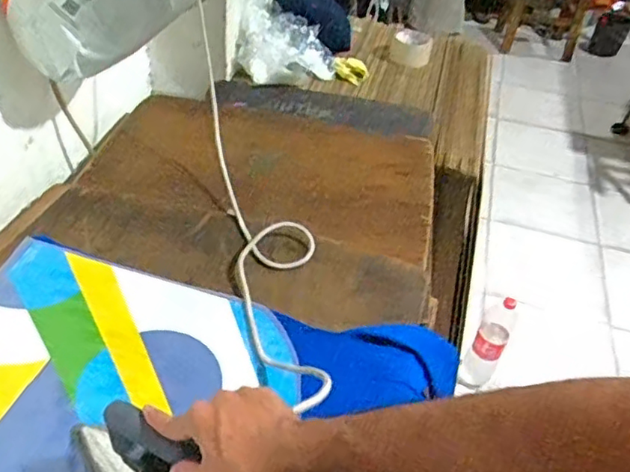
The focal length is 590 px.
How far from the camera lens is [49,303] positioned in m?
0.76

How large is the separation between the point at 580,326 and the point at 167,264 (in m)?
1.54

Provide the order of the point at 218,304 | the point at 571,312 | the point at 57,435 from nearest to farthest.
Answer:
1. the point at 57,435
2. the point at 218,304
3. the point at 571,312

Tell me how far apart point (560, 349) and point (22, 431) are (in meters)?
1.65

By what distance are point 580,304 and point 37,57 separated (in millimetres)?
1787

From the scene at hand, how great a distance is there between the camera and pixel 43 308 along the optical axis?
0.75 m

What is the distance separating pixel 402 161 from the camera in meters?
1.04

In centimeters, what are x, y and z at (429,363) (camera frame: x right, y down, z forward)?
(14.4, 16.1, 74.4)

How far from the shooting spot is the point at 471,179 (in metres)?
1.05

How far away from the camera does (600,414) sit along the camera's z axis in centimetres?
33.4

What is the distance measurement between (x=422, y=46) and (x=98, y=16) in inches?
31.33

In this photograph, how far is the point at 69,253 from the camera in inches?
32.20

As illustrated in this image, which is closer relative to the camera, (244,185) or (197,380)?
(197,380)

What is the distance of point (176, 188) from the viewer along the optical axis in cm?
98.2

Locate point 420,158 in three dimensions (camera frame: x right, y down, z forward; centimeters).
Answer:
(18.5, -13.6, 106.0)

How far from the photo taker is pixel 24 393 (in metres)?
0.66

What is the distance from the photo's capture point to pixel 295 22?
128.9 centimetres

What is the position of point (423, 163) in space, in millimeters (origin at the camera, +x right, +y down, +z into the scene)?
(191, -127, 1055)

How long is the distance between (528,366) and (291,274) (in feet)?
4.10

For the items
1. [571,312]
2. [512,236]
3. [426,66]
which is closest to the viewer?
[426,66]

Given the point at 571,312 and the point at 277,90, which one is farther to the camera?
the point at 571,312

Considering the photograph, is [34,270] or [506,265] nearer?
[34,270]

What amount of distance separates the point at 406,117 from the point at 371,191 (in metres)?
0.24
